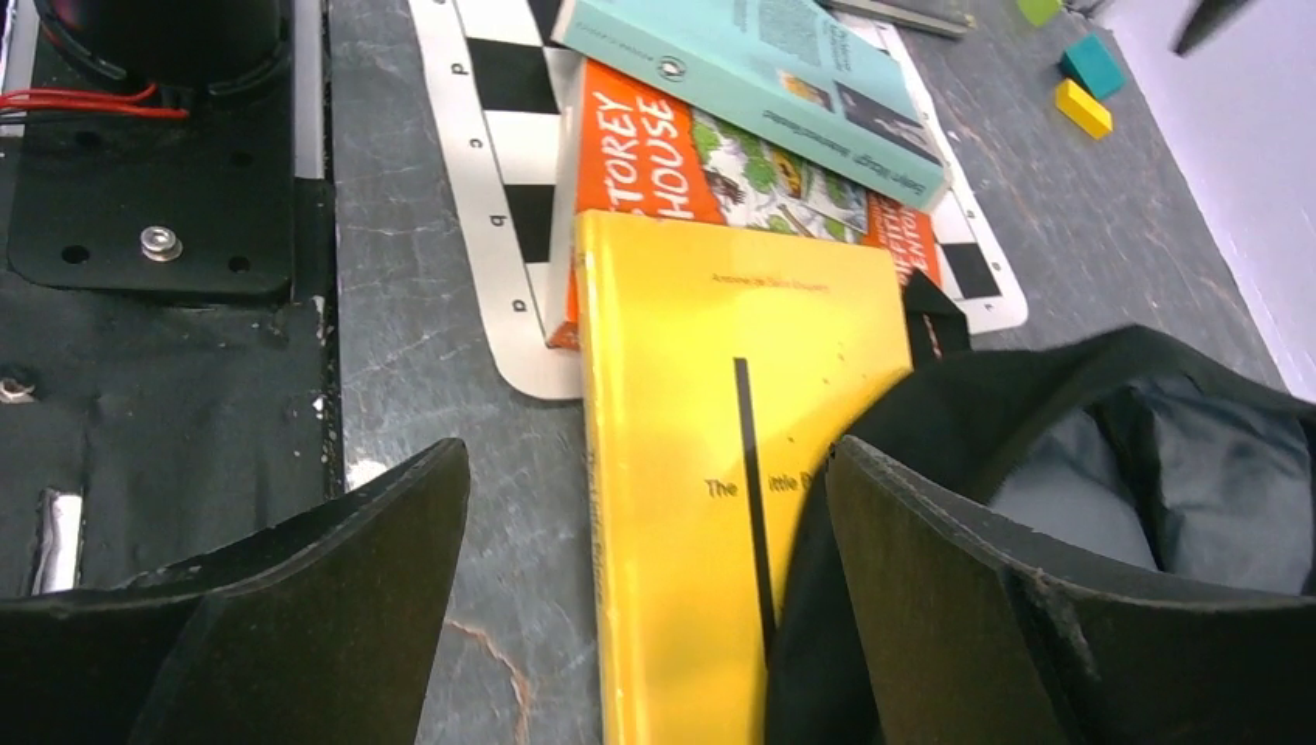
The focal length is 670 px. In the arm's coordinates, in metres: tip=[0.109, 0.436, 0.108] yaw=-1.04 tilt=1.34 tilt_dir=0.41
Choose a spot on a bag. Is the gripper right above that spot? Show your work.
Bag: at (1076, 551)
Where the gripper would land: (518, 530)
Error right in the picture ≈ 0.023 m
Error up in the picture ≈ -0.032 m
Picture right, in the arm's axes = (cos(yaw), sin(yaw)) = (cos(-1.04), sin(-1.04)) = (0.506, -0.862)
Picture up, in the arm's axes = (-sin(yaw), cos(yaw)) = (0.862, 0.506)
Move = error right × picture right + error up × picture up = 0.023 × (0.506, -0.862) + (-0.032) × (0.862, 0.506) = (-0.016, -0.036) m
New position = tip + move = (0.109, 0.436) + (-0.016, -0.036) = (0.093, 0.400) m
Distance to move = √((-0.016)² + (-0.036)²) = 0.039 m
Lined up (within 0.02 m)? 0.039 ≥ 0.02, so no
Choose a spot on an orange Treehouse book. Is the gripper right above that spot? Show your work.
Orange Treehouse book: at (655, 162)
Where the gripper would land: (518, 530)
Error right in the picture ≈ 0.037 m
Error up in the picture ≈ 0.152 m
Picture right, in the arm's axes = (cos(yaw), sin(yaw)) = (cos(-1.04), sin(-1.04)) = (0.506, -0.862)
Picture up, in the arm's axes = (-sin(yaw), cos(yaw)) = (0.862, 0.506)
Move = error right × picture right + error up × picture up = 0.037 × (0.506, -0.862) + 0.152 × (0.862, 0.506) = (0.150, 0.045) m
New position = tip + move = (0.109, 0.436) + (0.150, 0.045) = (0.259, 0.481) m
Distance to move = √(0.150² + 0.045²) = 0.157 m
Lined up (within 0.02 m)? 0.157 ≥ 0.02, so no
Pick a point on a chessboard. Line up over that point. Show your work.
Chessboard: at (495, 65)
Where the gripper would land: (518, 530)
Error right in the picture ≈ -0.030 m
Error up in the picture ≈ 0.200 m
Picture right, in the arm's axes = (cos(yaw), sin(yaw)) = (cos(-1.04), sin(-1.04)) = (0.506, -0.862)
Picture up, in the arm's axes = (-sin(yaw), cos(yaw)) = (0.862, 0.506)
Move = error right × picture right + error up × picture up = -0.030 × (0.506, -0.862) + 0.200 × (0.862, 0.506) = (0.157, 0.127) m
New position = tip + move = (0.109, 0.436) + (0.157, 0.127) = (0.266, 0.563) m
Distance to move = √(0.157² + 0.127²) = 0.202 m
Lined up before the move (within 0.02 m)? 0.202 ≥ 0.02, so no
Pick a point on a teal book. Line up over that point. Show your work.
Teal book: at (756, 58)
Where the gripper would land: (518, 530)
Error right in the picture ≈ 0.079 m
Error up in the picture ≈ 0.216 m
Picture right, in the arm's axes = (cos(yaw), sin(yaw)) = (cos(-1.04), sin(-1.04)) = (0.506, -0.862)
Picture up, in the arm's axes = (-sin(yaw), cos(yaw)) = (0.862, 0.506)
Move = error right × picture right + error up × picture up = 0.079 × (0.506, -0.862) + 0.216 × (0.862, 0.506) = (0.226, 0.041) m
New position = tip + move = (0.109, 0.436) + (0.226, 0.041) = (0.335, 0.477) m
Distance to move = √(0.226² + 0.041²) = 0.230 m
Lined up before the move (within 0.02 m)? 0.230 ≥ 0.02, so no
